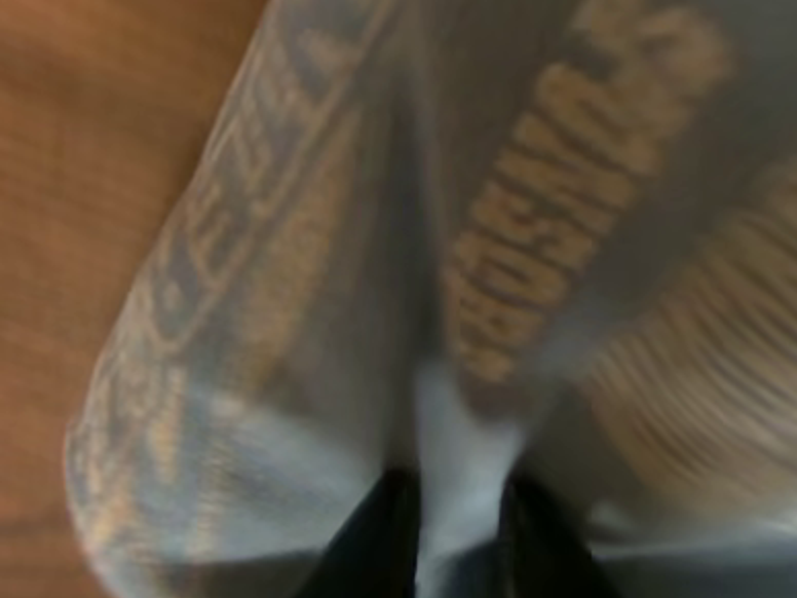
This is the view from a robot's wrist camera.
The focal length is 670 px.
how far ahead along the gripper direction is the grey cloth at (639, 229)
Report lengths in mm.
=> Approximately 20 mm.
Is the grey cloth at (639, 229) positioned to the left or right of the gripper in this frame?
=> Going by the photo, right.
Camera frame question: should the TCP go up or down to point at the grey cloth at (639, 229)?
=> That's a move up.
